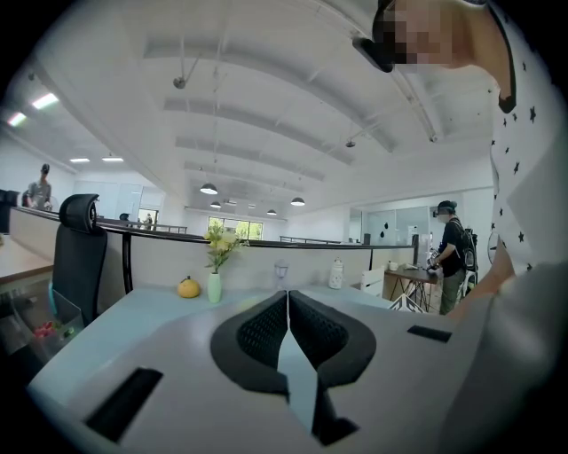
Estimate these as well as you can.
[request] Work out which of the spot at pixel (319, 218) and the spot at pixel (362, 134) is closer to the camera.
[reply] spot at pixel (362, 134)
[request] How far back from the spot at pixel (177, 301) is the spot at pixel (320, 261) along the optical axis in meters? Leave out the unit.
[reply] 0.47
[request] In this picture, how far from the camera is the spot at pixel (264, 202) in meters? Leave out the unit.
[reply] 6.19
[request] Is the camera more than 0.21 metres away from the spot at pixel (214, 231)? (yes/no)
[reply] Yes.
